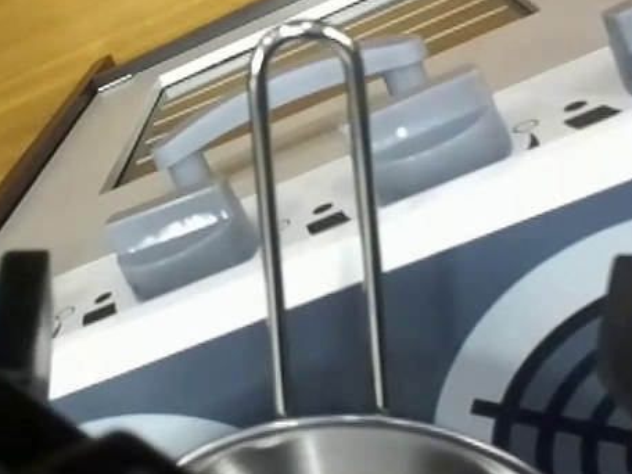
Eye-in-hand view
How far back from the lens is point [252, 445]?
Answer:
Approximately 20.9 centimetres.
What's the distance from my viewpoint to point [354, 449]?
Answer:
Approximately 20.9 centimetres.
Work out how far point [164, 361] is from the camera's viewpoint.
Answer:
Approximately 23.2 centimetres.
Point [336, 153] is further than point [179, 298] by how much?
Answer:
Approximately 9.4 centimetres.
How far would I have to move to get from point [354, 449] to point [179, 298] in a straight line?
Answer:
Approximately 5.3 centimetres.
